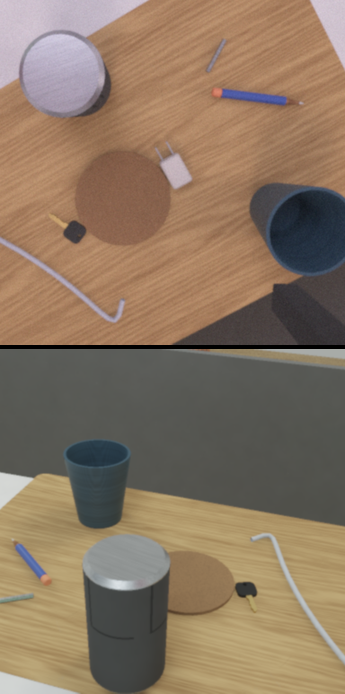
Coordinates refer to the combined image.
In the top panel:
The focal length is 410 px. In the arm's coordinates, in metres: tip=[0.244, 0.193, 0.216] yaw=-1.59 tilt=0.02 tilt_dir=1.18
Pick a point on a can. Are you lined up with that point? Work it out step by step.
Can: pixel (64, 75)
Going straight down, the gripper lands at: (126, 171)
Gap right in the picture: about -0.049 m
Gap up in the picture: about 0.089 m
Picture right, in the arm's axes = (cos(yaw), sin(yaw)) = (cos(-1.59), sin(-1.59)) = (-0.019, -1.000)
Picture up, in the arm's axes = (-sin(yaw), cos(yaw)) = (1.000, -0.019)
Move = gap right * picture right + gap up * picture up = -0.049 * (-0.019, -1.000) + 0.089 * (1.000, -0.019) = (0.090, 0.047) m
Target = tip + move = (0.244, 0.193) + (0.090, 0.047) = (0.334, 0.240) m
Length of the move = sqrt(0.090^2 + 0.047^2) = 0.102 m
Lined up (within 0.02 m)? 0.102 >= 0.02, so no
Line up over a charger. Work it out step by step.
Charger: pixel (174, 170)
Going straight down, the gripper lands at: (126, 171)
Gap right in the picture: about 0.049 m
Gap up in the picture: about 0.005 m
Picture right, in the arm's axes = (cos(yaw), sin(yaw)) = (cos(-1.59), sin(-1.59)) = (-0.019, -1.000)
Picture up, in the arm's axes = (-sin(yaw), cos(yaw)) = (1.000, -0.019)
Move = gap right * picture right + gap up * picture up = 0.049 * (-0.019, -1.000) + 0.005 * (1.000, -0.019) = (0.004, -0.049) m
Target = tip + move = (0.244, 0.193) + (0.004, -0.049) = (0.248, 0.144) m
Length of the move = sqrt(0.004^2 + (-0.049)^2) = 0.049 m
Lined up already (within 0.02 m)? 0.049 >= 0.02, so no
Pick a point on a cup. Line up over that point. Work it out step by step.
Cup: pixel (305, 227)
Going straight down, the gripper lands at: (126, 171)
Gap right in the picture: about 0.185 m
Gap up in the picture: about -0.049 m
Picture right, in the arm's axes = (cos(yaw), sin(yaw)) = (cos(-1.59), sin(-1.59)) = (-0.019, -1.000)
Picture up, in the arm's axes = (-sin(yaw), cos(yaw)) = (1.000, -0.019)
Move = gap right * picture right + gap up * picture up = 0.185 * (-0.019, -1.000) + (-0.049) * (1.000, -0.019) = (-0.053, -0.184) m
Target = tip + move = (0.244, 0.193) + (-0.053, -0.184) = (0.191, 0.009) m
Length of the move = sqrt((-0.053)^2 + (-0.184)^2) = 0.191 m
Lined up already (within 0.02 m)? 0.191 >= 0.02, so no
